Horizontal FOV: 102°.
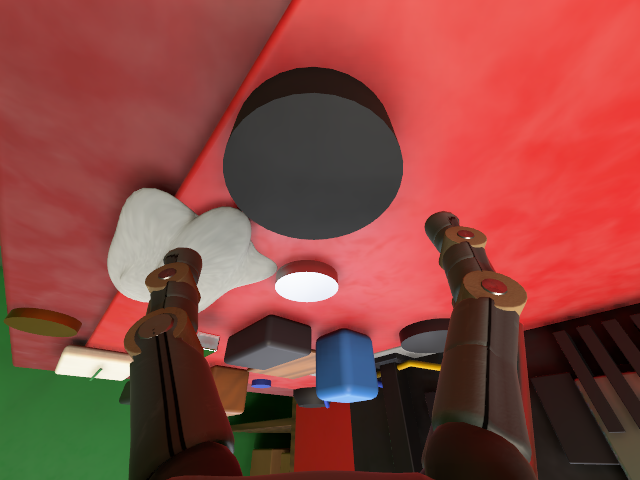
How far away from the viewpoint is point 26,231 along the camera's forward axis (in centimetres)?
24.0

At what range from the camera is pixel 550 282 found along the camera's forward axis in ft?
1.00

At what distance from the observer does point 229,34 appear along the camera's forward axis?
0.13 m

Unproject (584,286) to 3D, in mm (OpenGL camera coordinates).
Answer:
(322, -57, -316)

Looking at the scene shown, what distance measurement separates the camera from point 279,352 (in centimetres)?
35.9

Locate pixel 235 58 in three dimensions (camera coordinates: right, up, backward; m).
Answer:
(-0.044, 0.095, -0.135)

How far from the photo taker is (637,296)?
0.34 meters

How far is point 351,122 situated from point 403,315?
0.32m

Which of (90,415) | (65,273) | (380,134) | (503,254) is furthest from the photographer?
(90,415)

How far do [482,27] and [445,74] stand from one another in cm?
2.1

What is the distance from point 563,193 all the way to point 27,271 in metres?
0.53

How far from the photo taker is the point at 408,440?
0.46m

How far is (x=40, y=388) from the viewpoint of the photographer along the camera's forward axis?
1448mm

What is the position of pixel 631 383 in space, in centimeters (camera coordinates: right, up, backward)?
(38.1, -17.6, -31.8)

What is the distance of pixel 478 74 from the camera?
5.21 inches

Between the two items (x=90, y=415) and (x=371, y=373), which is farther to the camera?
(x=90, y=415)

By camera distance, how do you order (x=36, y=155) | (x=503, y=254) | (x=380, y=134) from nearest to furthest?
(x=380, y=134)
(x=36, y=155)
(x=503, y=254)

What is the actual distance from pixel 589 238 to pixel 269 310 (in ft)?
1.16

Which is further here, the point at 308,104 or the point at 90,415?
the point at 90,415

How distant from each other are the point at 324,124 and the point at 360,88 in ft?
0.09

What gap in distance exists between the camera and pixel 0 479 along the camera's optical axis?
123.6 centimetres

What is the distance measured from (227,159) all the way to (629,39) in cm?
20.0
